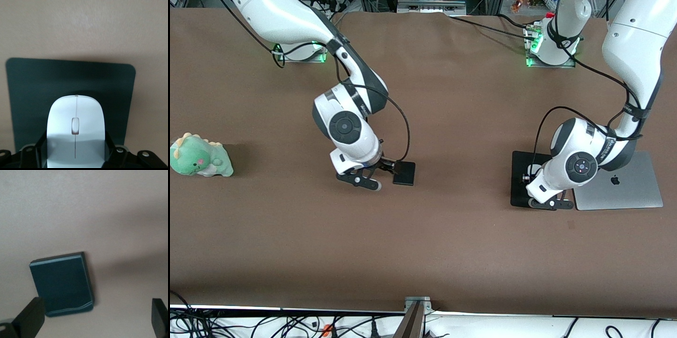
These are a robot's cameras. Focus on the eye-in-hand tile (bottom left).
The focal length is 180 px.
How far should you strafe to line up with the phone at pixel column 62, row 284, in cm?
left by 5.4

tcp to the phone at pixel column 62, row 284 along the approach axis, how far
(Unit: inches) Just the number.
3.2

